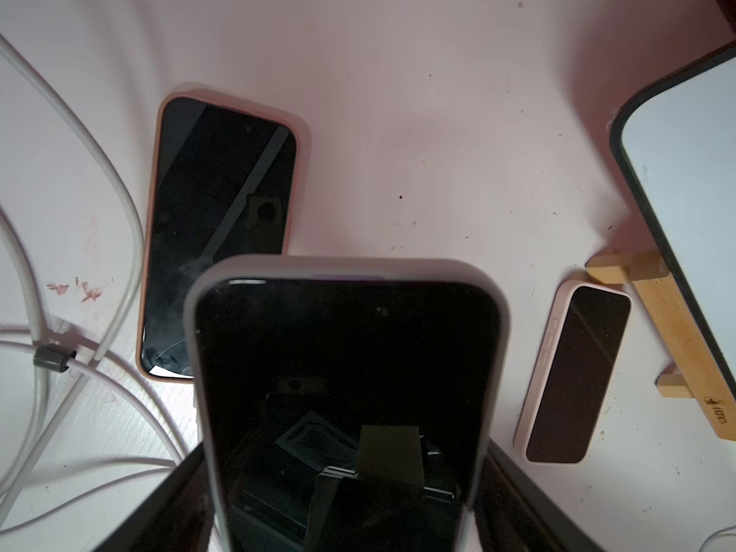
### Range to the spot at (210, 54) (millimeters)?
Roughly 163 mm

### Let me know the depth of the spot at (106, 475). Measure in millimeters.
Roughly 178 mm

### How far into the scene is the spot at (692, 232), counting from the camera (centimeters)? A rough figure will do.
Roughly 21 cm

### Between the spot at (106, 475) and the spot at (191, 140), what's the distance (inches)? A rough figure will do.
Roughly 8 in

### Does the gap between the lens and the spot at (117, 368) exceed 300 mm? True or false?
False

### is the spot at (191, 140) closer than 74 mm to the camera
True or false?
False

